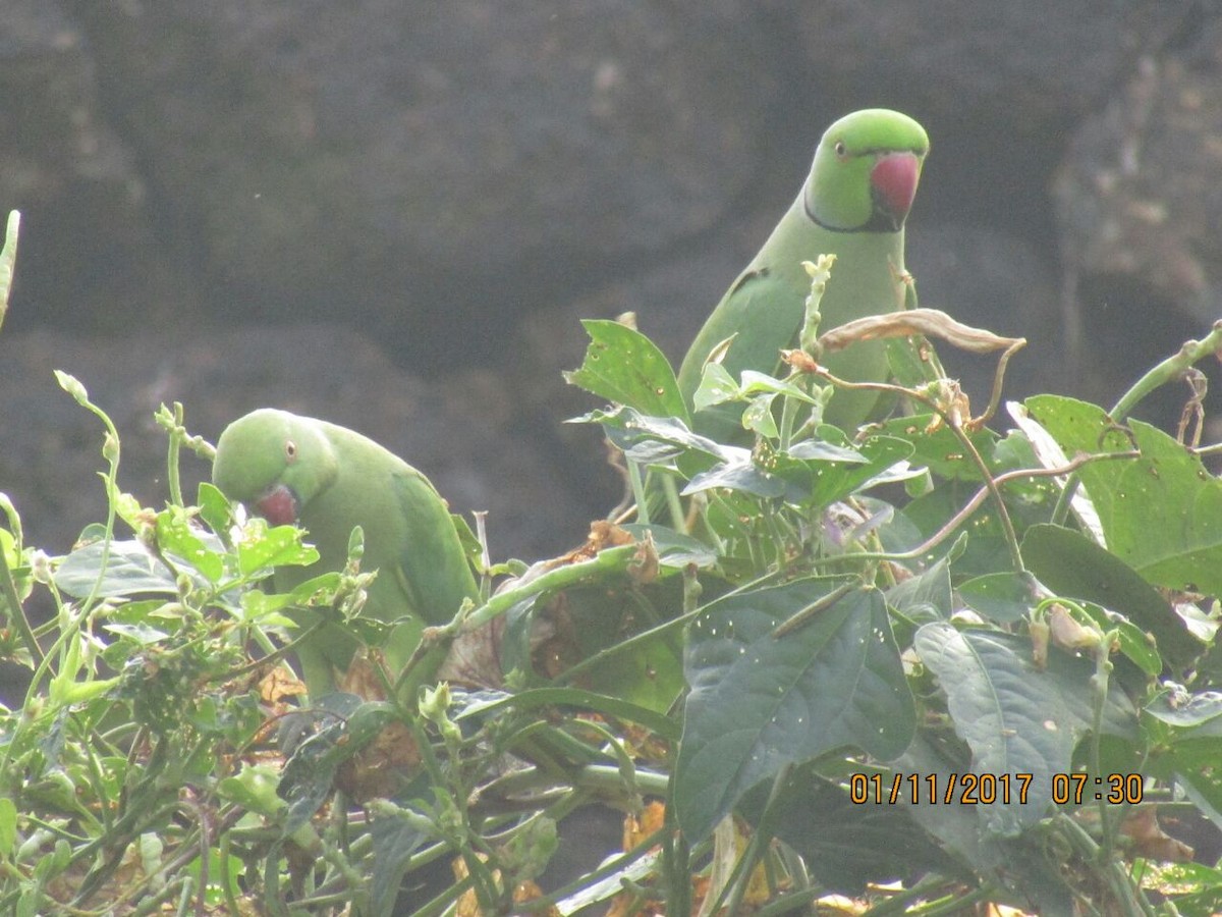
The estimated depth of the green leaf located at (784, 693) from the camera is 0.648 metres.
